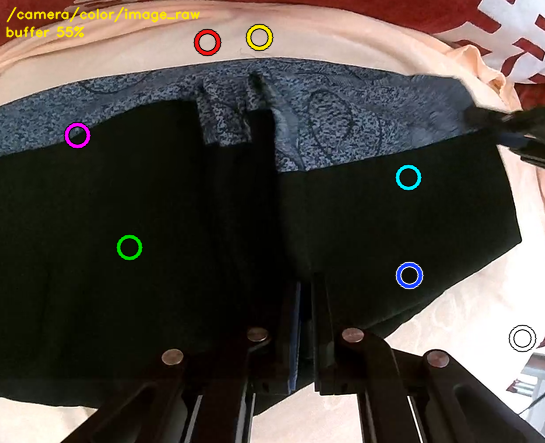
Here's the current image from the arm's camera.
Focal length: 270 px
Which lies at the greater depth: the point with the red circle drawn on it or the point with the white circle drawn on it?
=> The point with the white circle drawn on it, I'd say.
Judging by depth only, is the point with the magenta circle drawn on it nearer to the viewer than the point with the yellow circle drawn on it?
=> Yes.
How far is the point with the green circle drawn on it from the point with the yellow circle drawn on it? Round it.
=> Looks like 16cm.
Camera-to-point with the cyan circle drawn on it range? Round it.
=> I'd say 15cm.
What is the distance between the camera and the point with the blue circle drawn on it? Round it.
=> Depth: 14cm.
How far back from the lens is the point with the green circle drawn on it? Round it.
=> Close to 13cm.
